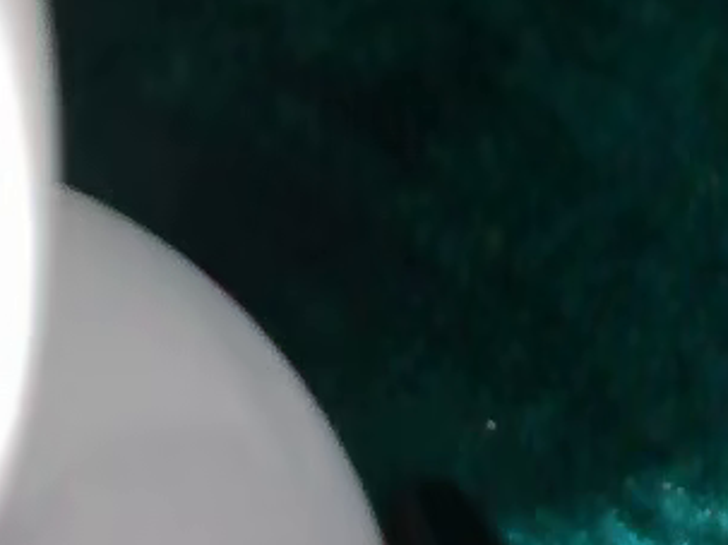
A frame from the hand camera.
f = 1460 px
What's the depth to the surface at x=419, y=279?
Answer: 12.8 cm
Could you check if the surface at x=392, y=102 is closer to the camera than 5 cm?
Answer: no
Length of the straight line joining the surface at x=330, y=368 and the surface at x=327, y=25?
Answer: 3.2 cm
Tell me the distance from the viewpoint to the surface at x=705, y=118.
Answer: 12.4 cm
